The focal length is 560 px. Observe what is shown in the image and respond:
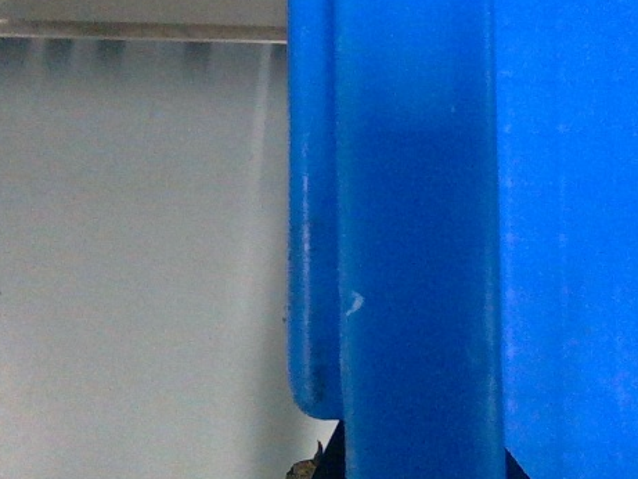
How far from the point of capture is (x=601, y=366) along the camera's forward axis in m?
0.206

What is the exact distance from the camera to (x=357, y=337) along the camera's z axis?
6.1cm

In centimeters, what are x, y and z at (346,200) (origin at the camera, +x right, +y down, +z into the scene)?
(0.3, -0.4, 6.3)

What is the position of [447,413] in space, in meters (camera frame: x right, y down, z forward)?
(0.014, 0.019, 0.059)

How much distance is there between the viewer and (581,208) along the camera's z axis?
0.706ft

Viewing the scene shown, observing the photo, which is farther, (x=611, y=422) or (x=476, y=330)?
(x=611, y=422)

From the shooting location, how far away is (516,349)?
205 millimetres

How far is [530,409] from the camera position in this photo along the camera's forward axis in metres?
0.203

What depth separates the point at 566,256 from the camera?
8.40 inches

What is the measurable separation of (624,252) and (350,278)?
0.624ft

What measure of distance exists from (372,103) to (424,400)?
0.110ft

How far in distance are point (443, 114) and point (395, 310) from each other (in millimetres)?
23

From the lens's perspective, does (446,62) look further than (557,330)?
No

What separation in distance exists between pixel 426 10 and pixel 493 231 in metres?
0.026

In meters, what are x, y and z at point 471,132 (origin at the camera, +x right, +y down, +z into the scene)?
(0.017, -0.012, 0.063)

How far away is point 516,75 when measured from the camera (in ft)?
0.713

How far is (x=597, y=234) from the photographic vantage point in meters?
0.214

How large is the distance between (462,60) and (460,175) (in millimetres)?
13

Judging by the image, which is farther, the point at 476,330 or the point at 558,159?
the point at 558,159

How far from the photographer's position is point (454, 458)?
0.204ft
